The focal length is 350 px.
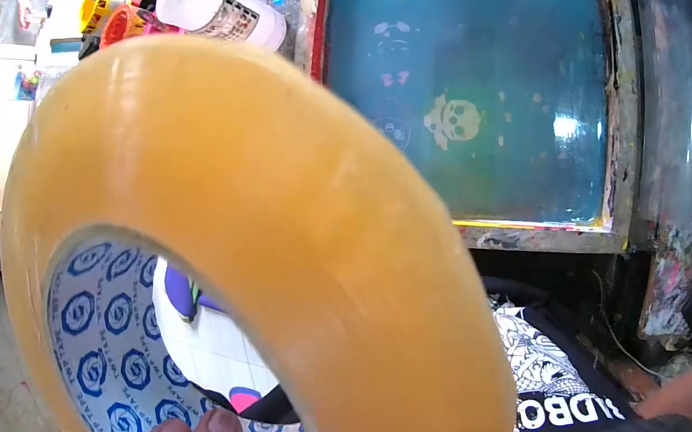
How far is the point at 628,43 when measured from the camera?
0.290 metres

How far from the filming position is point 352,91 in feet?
1.515

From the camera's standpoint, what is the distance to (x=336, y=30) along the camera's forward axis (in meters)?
0.454

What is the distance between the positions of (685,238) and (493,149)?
32.9cm

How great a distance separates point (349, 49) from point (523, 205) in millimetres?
324

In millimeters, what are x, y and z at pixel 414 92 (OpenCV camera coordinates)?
(86, -165, 432)

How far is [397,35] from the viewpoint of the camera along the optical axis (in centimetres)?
42.5

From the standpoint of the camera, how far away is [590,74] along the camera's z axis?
1.125ft

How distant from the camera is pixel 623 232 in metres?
0.332

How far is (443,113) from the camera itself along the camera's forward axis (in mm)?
423

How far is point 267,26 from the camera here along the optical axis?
43.4cm

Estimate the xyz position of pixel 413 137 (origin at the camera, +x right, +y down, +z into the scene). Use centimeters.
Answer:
(8.6, -10.4, 44.2)

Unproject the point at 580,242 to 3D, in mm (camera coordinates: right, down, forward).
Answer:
(287, 32, 353)

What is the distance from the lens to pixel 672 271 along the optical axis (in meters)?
0.323

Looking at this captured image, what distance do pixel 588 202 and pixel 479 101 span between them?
0.200 meters

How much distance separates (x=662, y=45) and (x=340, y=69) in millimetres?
463
